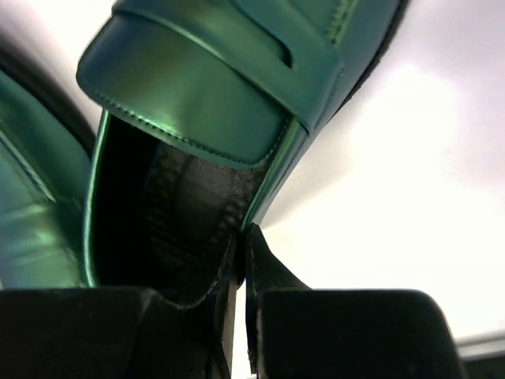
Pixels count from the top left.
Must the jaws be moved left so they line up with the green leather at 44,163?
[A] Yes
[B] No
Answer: A
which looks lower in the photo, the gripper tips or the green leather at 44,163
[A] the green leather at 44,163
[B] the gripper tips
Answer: B
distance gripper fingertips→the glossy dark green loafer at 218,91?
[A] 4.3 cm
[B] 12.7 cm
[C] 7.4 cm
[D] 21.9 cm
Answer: C
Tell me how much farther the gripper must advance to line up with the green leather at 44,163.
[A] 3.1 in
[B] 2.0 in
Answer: B
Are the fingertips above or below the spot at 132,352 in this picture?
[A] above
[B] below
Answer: A
